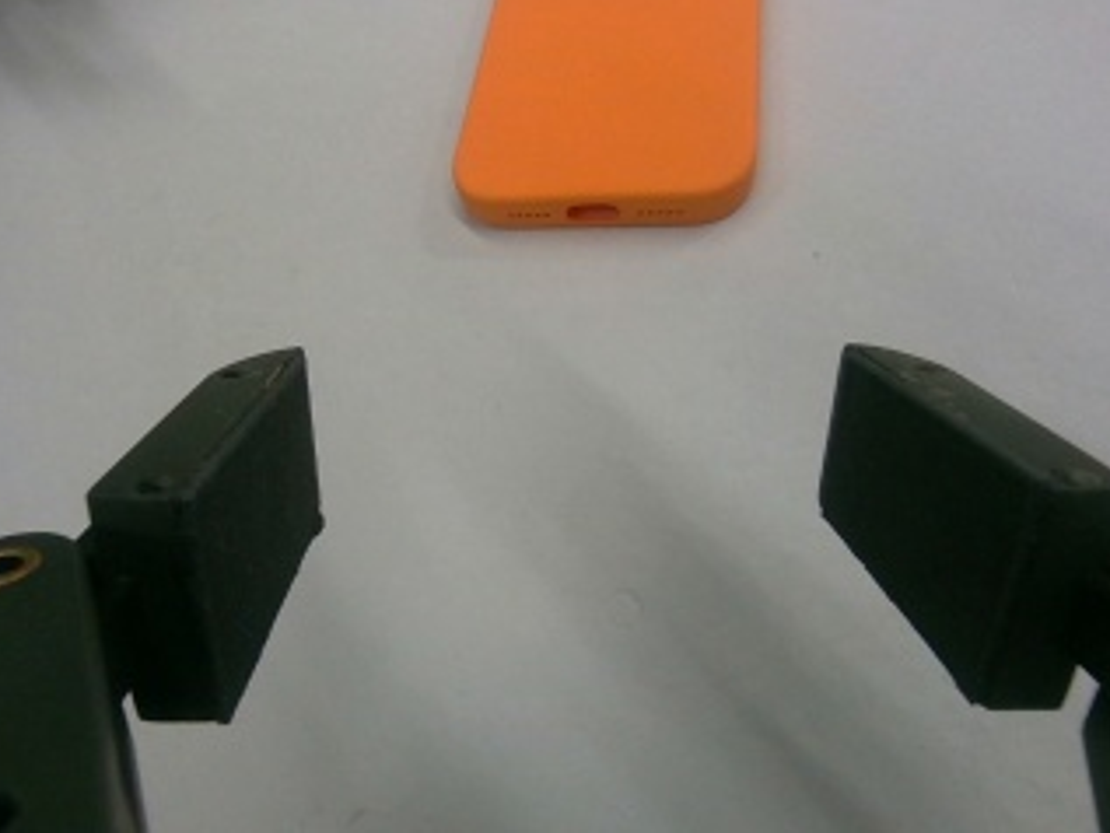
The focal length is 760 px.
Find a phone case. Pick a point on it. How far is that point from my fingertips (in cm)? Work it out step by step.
Where the fingertips would meet: pixel (577, 457), depth ≈ 11.2 cm
Phone case: pixel (607, 131), depth ≈ 18.5 cm
Ahead = object depth - fingertip depth = 18.5 - 11.2 = 7.3 cm
Right of the fingertips ≈ 1.3 cm
Down from the fingertips ≈ -7.5 cm
Straight-line distance = √(ahead² + right² + down²) = √(7.3² + 1.3² + (-7.5)²) = 10.5 cm
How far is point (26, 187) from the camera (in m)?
0.247
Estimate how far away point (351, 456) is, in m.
0.171
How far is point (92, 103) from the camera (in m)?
0.261
